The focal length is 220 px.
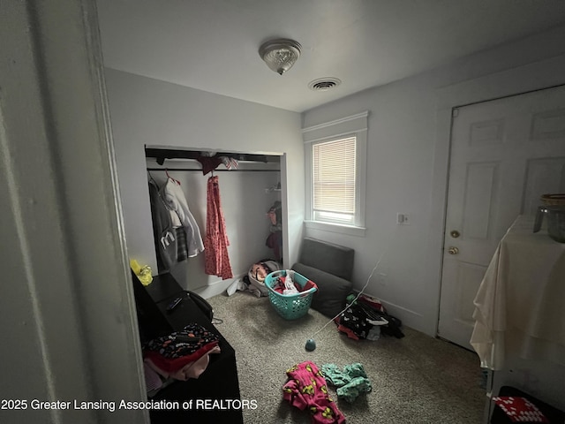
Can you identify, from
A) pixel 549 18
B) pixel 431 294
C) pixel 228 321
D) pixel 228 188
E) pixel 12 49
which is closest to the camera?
pixel 12 49

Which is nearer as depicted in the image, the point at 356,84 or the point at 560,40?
the point at 560,40

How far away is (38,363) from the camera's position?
0.84 feet

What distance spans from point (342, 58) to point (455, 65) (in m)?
0.91

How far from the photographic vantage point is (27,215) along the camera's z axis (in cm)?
24

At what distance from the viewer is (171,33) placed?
1.27 m

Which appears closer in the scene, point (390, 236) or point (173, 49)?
point (173, 49)

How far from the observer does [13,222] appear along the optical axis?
0.24 m

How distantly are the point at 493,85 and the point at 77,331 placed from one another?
7.93 feet

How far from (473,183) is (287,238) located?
196 centimetres

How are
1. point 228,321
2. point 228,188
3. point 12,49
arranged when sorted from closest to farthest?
1. point 12,49
2. point 228,321
3. point 228,188

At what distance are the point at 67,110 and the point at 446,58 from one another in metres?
2.29

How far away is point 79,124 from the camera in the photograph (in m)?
0.27

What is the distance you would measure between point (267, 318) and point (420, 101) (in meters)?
2.58

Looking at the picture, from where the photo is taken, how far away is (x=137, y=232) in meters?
1.84

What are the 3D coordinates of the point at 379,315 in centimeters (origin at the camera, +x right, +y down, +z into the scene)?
(95, 102, 213)

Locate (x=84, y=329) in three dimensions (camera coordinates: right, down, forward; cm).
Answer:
(-26, 16, 29)

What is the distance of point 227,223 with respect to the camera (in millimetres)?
2988

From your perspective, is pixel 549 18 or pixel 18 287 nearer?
pixel 18 287

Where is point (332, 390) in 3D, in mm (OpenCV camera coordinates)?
(357, 1279, 1554)

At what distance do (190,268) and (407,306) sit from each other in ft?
8.09

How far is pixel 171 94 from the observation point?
1.89 m

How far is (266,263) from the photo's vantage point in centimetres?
317
